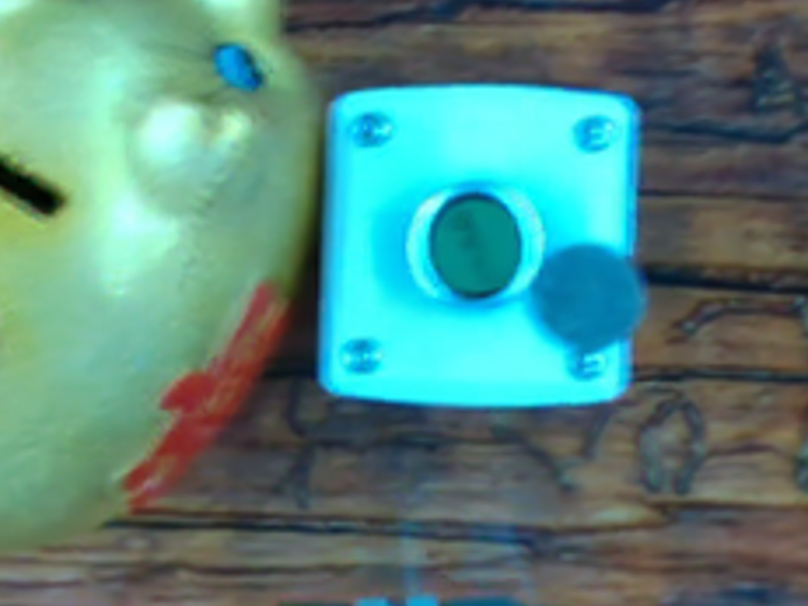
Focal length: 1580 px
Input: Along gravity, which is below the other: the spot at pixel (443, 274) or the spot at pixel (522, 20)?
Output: The spot at pixel (522, 20).
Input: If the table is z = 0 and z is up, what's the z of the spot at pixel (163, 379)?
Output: 9.9cm.
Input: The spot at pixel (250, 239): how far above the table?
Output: 9.2cm.
